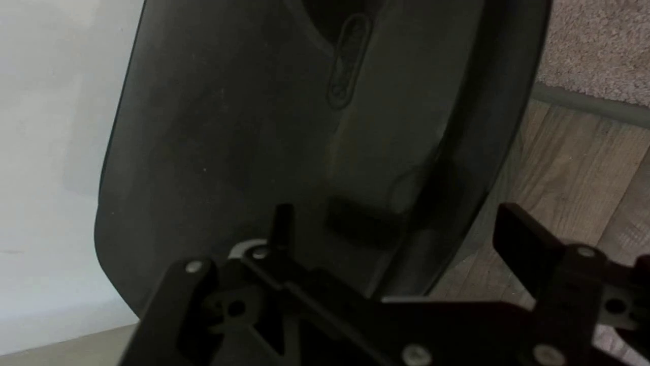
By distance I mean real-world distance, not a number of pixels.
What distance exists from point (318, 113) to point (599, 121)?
66.9 centimetres

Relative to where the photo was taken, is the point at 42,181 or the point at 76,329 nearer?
the point at 42,181

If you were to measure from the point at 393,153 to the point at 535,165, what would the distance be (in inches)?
25.63

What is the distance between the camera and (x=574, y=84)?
0.660m

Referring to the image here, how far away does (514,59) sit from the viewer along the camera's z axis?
0.140 m

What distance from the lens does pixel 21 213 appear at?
1.383 ft

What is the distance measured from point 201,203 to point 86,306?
0.433 metres

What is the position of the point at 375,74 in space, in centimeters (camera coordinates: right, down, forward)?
(2.1, -4.9, 16.5)

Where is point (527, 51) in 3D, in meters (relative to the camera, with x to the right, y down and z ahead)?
(0.074, -0.049, 0.138)

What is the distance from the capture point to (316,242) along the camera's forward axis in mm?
180

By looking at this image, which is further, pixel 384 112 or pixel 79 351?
pixel 79 351

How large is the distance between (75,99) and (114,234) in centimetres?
20.5

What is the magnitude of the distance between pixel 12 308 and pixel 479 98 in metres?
0.583

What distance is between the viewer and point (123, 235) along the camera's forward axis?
0.284 metres

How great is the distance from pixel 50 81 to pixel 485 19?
1.390ft

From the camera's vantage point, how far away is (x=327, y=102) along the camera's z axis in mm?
180

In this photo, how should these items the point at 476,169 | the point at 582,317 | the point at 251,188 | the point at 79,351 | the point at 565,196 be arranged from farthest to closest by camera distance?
1. the point at 565,196
2. the point at 79,351
3. the point at 251,188
4. the point at 476,169
5. the point at 582,317

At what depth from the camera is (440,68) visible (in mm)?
149

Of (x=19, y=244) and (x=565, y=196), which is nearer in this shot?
(x=19, y=244)

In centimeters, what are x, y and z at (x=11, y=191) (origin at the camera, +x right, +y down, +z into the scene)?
(-34.3, 0.8, 40.5)

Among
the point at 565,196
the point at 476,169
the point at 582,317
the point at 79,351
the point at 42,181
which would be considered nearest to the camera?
the point at 582,317

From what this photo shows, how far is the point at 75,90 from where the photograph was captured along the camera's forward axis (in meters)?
0.402

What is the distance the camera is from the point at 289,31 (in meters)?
0.197
